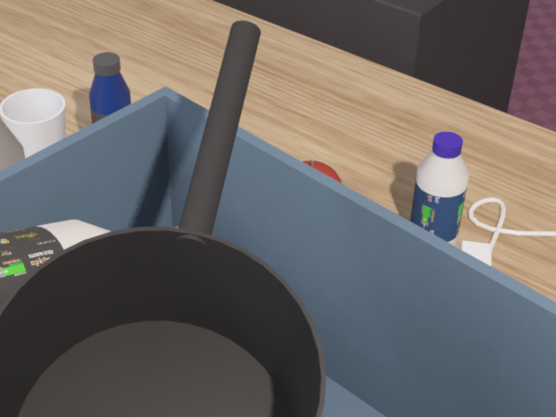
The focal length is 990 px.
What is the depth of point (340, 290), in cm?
85.4
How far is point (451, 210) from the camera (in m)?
1.036
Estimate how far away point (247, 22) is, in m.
0.700
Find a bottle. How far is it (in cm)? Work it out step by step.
Location: (441, 188)
Opposite edges: (415, 182), (466, 191)
Size in the image = sqrt((466 - 415)^2 + (191 - 182)^2) = 52 px
True size ≈ 5.3 cm
Distance = focal length * true size / size in the image = 990 * 5.3 / 52 = 100.9 cm
